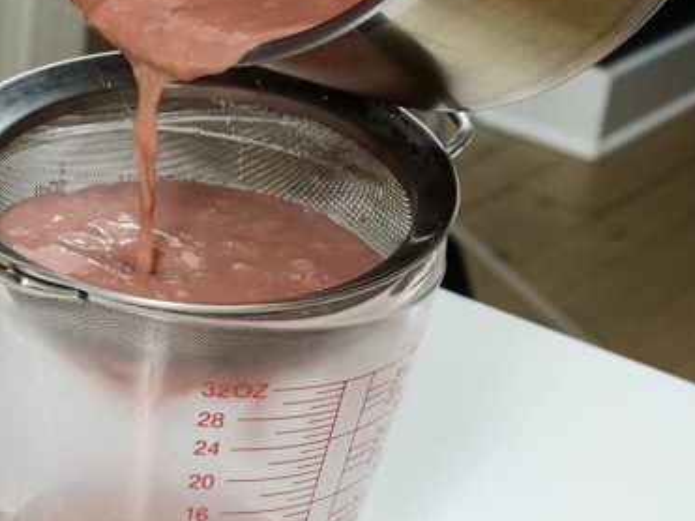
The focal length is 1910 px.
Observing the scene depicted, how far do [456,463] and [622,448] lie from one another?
99 millimetres

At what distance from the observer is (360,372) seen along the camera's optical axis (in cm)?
81

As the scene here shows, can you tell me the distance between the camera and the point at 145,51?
0.86 m

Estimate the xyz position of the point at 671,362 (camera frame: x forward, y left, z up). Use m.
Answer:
(2.71, -0.46, -0.14)

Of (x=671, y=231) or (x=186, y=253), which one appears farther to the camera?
(x=671, y=231)

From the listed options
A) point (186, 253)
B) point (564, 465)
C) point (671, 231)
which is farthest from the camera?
point (671, 231)

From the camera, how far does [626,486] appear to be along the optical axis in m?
1.03

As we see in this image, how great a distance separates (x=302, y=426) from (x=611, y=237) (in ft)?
7.48

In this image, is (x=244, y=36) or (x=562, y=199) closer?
(x=244, y=36)

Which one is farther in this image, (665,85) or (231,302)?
(665,85)

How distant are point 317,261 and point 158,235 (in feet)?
0.25

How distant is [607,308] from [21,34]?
949 millimetres

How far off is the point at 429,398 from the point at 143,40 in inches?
12.4

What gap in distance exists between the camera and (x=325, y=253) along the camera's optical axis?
2.90ft

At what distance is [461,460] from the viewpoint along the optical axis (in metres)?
1.03

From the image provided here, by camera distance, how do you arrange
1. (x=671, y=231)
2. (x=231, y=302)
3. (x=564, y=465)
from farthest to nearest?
(x=671, y=231) > (x=564, y=465) > (x=231, y=302)

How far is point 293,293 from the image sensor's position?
85cm

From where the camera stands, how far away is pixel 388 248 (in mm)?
886

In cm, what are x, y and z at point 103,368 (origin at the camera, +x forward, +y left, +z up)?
(77, 10, -4)

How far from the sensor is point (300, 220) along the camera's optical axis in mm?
916

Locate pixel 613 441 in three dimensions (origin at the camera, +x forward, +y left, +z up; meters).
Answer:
(1.07, -0.15, -0.10)

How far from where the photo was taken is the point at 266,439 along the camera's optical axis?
80 cm

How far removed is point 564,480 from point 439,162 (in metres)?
0.22
